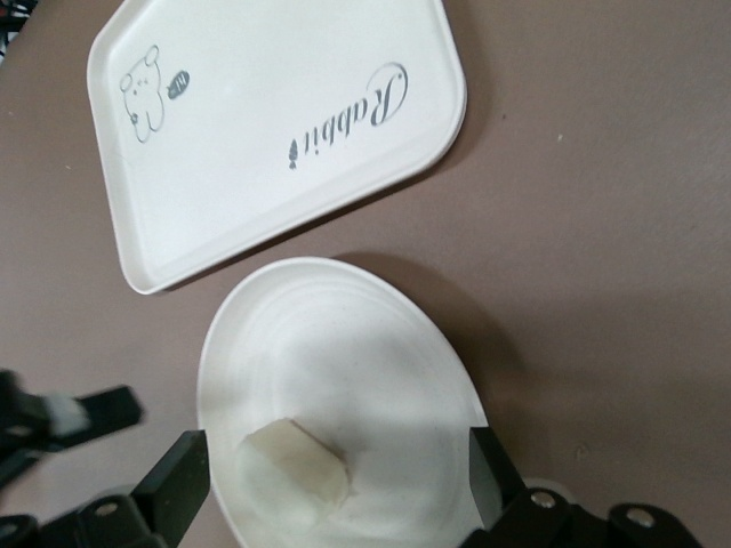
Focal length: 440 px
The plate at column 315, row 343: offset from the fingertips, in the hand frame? 1.9 centimetres to the left, then 0.9 centimetres up, then 9.7 centimetres forward.
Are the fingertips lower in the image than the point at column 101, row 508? No.
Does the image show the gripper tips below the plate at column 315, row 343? Yes.
